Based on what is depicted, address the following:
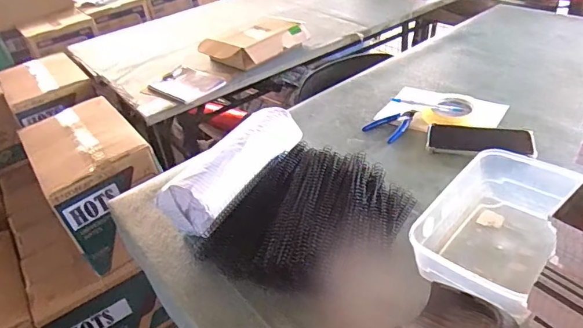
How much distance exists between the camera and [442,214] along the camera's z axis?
22.66 inches

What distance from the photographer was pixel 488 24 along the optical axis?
4.112 feet

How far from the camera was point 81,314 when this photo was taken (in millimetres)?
1245

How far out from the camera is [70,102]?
1.697 metres

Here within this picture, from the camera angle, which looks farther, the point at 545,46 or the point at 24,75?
the point at 24,75

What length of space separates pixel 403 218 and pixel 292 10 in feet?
5.717

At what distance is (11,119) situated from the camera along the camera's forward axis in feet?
5.533

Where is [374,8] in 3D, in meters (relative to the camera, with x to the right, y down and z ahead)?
(0.418, -0.778, 2.193)

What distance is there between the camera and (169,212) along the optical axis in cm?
65.0

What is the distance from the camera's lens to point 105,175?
113.7 cm

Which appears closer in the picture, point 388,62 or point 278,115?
point 278,115

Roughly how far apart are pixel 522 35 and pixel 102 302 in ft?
4.515

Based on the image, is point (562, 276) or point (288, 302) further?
point (288, 302)

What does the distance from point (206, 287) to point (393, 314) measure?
0.250 m

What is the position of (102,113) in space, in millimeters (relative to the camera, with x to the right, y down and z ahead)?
(-606, -161, 1399)

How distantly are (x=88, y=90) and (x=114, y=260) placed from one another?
0.829 metres

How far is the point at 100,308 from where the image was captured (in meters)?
1.267

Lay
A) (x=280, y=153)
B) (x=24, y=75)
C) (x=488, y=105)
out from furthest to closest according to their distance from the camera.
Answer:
(x=24, y=75) > (x=488, y=105) > (x=280, y=153)

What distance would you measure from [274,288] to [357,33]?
1.336m

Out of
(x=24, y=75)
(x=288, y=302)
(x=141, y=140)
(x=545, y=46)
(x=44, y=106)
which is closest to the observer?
(x=288, y=302)

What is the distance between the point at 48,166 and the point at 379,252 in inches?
41.20

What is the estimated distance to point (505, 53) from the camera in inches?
41.90

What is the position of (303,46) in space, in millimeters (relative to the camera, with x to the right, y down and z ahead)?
(44, -432, 1609)
